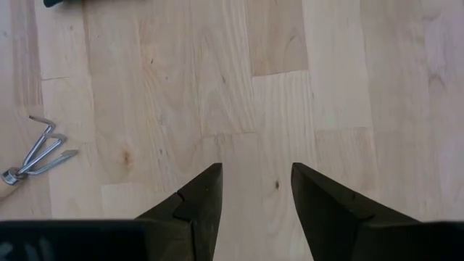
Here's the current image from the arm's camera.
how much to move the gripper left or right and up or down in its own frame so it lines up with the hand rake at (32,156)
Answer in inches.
7.4 in left, then 1.5 in down
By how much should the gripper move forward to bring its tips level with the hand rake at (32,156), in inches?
3.5 in
